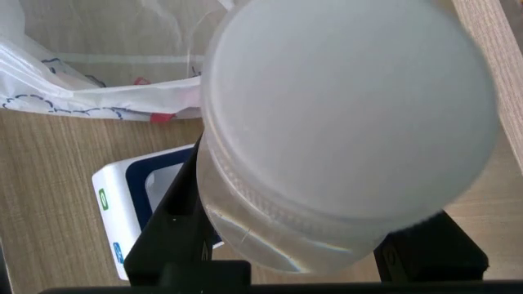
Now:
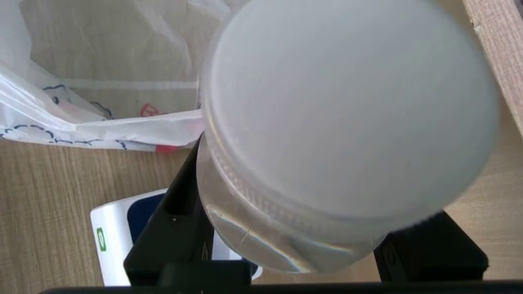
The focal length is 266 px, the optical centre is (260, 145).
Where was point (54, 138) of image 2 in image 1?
[53, 107]
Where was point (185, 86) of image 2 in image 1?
[176, 60]
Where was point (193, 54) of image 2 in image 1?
[182, 29]
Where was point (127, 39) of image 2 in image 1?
[118, 14]
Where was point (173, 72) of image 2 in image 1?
[164, 46]
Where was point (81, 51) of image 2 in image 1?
[73, 26]
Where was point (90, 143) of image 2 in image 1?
[87, 112]
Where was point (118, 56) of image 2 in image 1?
[110, 31]
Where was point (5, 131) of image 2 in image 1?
[7, 101]
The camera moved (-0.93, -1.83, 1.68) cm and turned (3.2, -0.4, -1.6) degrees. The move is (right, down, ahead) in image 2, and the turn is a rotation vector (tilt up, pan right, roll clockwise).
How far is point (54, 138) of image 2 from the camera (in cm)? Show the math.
Same point in image 1: (53, 107)
Lens distortion: small
With the camera's turn undone = (53, 107) rotated by (-3.2, 0.4, 1.6) degrees = (58, 117)
Parallax in y = 117 − 138 = -21 px
Pixels from centre = 117 − 145 = -28 px
Depth = (focal length × move down − pixels from centre × move ahead) / parallax = (266 × (-1.83) − (-28) × 1.68) / (-21) = (-486.78 − (-47.04)) / (-21) = -439.74 / (-21) = 20.9 cm
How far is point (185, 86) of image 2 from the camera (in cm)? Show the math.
Same point in image 1: (176, 60)
Lens distortion: small
With the camera's turn undone = (176, 60) rotated by (-3.2, 0.4, 1.6) degrees = (182, 74)
Parallax in y = 74 − 86 = -12 px
Pixels from centre = 74 − 145 = -71 px
Depth = (focal length × move down − pixels from centre × move ahead) / parallax = (266 × (-1.83) − (-71) × 1.68) / (-12) = (-486.78 − (-119.28)) / (-12) = -367.5 / (-12) = 30.6 cm
